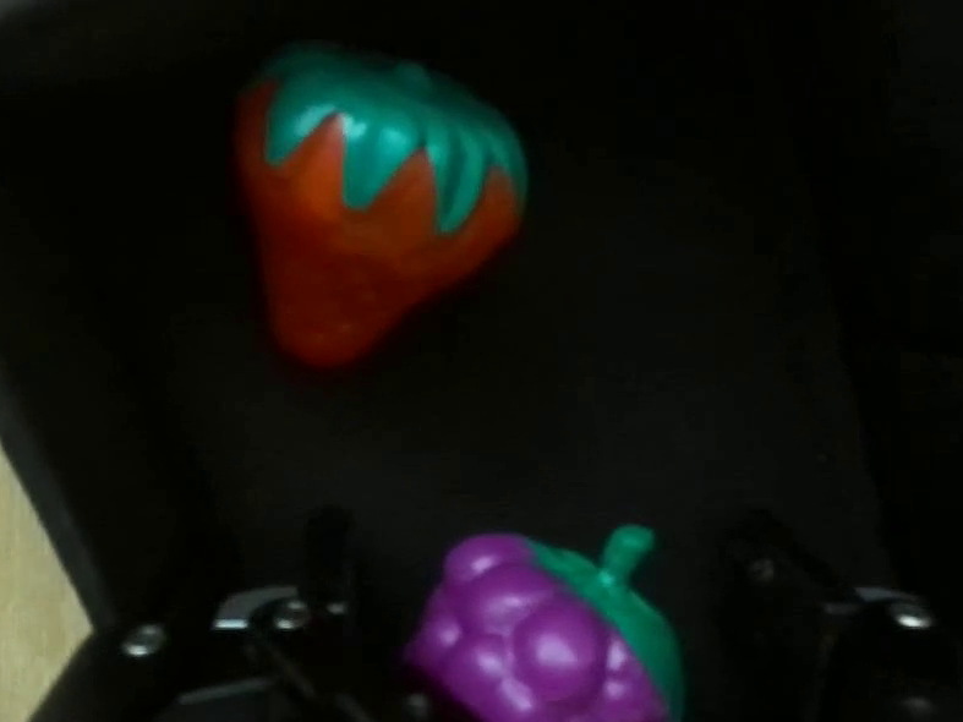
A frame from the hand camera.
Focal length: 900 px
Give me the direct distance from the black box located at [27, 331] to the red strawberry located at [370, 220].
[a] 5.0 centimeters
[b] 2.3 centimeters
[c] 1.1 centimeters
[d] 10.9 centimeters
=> [a]
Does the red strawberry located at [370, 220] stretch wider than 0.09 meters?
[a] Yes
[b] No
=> [b]
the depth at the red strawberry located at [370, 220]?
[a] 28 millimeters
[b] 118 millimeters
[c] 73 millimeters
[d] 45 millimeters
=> [b]
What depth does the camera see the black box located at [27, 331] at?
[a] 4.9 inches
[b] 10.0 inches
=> [a]
